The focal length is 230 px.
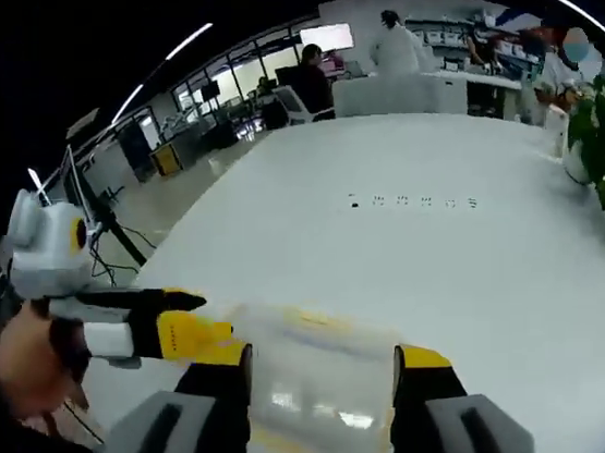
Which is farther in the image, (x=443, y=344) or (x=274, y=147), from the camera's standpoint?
(x=274, y=147)

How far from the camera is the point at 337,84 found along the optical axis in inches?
31.77

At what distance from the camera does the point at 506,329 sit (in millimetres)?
154

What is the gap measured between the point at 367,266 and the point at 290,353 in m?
0.148

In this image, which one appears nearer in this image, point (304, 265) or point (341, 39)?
point (304, 265)

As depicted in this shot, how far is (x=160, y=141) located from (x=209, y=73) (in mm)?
1896

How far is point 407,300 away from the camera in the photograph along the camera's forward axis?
0.235 metres

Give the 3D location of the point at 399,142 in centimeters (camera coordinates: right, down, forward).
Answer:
(25.7, -23.1, 55.1)

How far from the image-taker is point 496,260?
0.219 m

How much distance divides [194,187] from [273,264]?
3069 mm

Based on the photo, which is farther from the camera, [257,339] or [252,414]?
[257,339]

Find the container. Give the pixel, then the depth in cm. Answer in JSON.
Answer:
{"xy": [318, 376], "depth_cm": 20.1}

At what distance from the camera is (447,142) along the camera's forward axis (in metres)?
0.491

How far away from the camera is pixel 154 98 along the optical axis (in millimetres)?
4229

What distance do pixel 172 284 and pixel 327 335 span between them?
1.065ft

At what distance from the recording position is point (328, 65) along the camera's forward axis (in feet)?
6.893

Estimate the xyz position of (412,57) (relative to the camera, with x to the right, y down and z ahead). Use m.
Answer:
(0.888, -1.454, 1.385)

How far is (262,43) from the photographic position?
362.6cm
